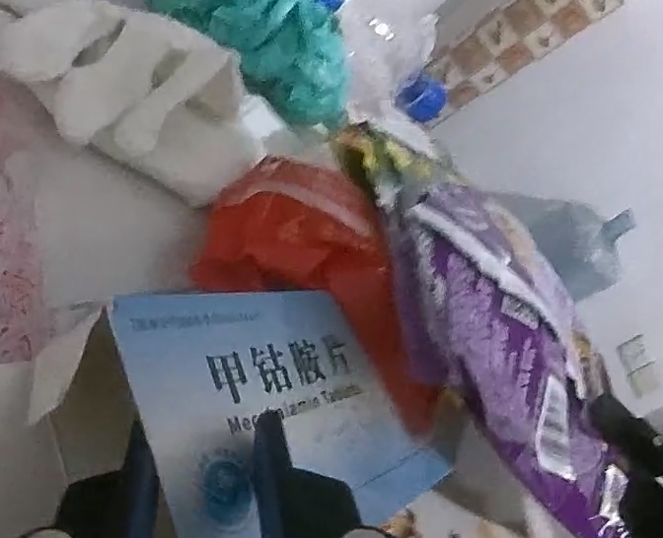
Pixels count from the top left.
Operator: Can you tell how far the surface at 393,267 is from the camera?
Robot: From the look of it, the surface at 393,267 is 19.8cm from the camera.
Operator: Farther one, the surface at 524,53 or the surface at 348,21?
Robot: Of the surface at 524,53 and the surface at 348,21, the one farther from the camera is the surface at 524,53.
Operator: the surface at 27,12 further than 10cm from cam
Robot: Yes
